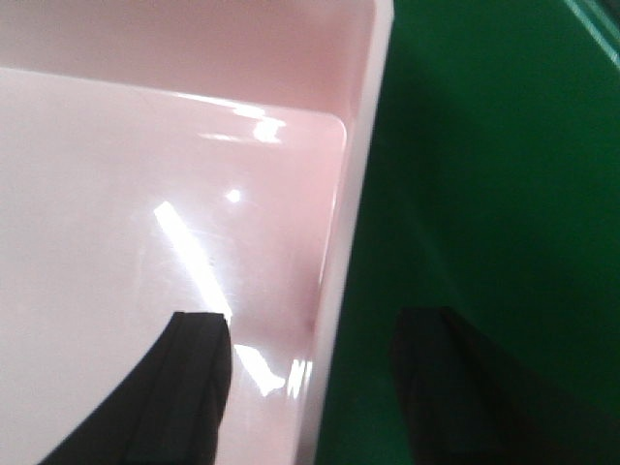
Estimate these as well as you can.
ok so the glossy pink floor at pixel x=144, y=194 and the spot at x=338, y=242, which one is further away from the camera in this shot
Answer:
the glossy pink floor at pixel x=144, y=194
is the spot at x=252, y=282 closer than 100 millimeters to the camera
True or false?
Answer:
false
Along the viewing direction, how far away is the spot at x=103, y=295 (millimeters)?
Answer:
approx. 223 millimeters
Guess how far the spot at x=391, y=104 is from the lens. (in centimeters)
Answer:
approx. 23.8 centimeters
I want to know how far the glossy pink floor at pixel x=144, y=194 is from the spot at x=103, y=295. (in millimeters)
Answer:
approx. 51 millimeters
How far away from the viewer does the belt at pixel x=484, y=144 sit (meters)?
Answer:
approx. 0.231 meters
